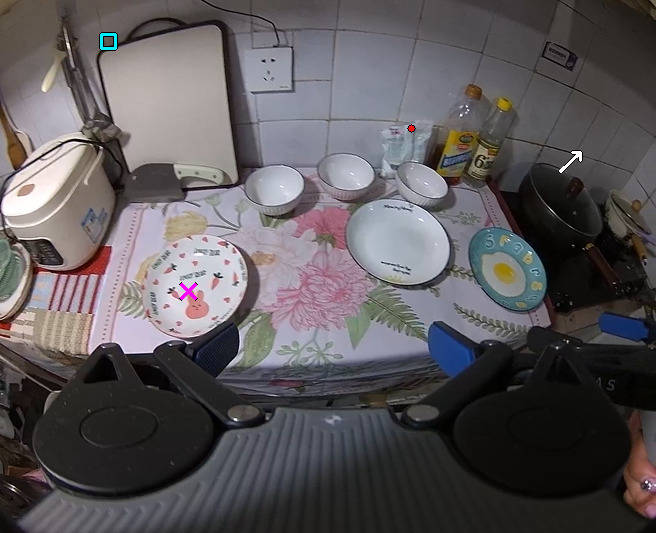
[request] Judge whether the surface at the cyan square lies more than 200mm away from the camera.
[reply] Yes.
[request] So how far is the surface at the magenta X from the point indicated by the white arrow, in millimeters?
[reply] roughly 1115mm
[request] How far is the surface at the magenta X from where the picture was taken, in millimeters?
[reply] Somewhere near 499mm.
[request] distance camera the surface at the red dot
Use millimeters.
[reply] About 608mm.
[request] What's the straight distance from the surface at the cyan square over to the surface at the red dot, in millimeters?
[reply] Estimated: 661mm.
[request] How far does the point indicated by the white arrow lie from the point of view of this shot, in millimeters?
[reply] Roughly 676mm.
